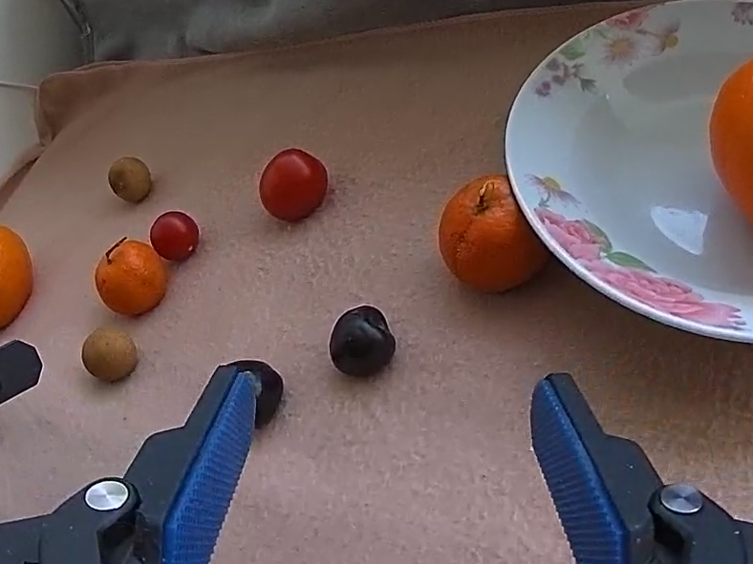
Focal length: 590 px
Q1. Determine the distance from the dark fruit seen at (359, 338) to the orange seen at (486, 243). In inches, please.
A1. 2.1 inches

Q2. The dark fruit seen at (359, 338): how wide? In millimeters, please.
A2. 23 millimeters

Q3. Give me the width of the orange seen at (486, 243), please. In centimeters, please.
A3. 3.1 centimeters

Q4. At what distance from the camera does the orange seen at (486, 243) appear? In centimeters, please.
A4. 19.2 centimeters

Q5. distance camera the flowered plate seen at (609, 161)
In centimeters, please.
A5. 21.6 centimeters

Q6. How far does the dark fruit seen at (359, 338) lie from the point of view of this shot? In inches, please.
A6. 7.7 inches

